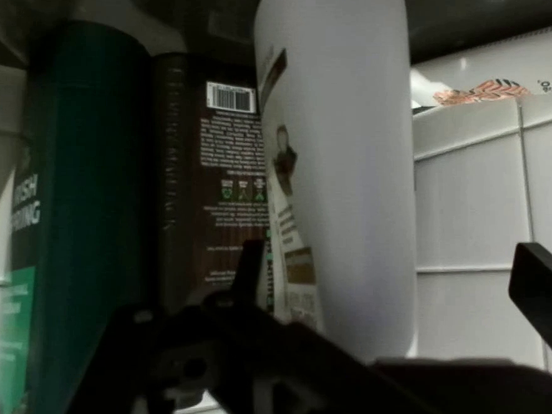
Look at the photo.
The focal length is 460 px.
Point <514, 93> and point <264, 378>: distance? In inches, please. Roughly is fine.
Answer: 7 in
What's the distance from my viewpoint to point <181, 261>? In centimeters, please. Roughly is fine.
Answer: 20 cm
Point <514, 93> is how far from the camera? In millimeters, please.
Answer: 200 mm
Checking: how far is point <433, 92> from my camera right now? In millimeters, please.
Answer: 219 mm
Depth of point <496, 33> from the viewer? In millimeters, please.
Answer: 191 mm
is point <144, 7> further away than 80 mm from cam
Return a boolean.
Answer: true
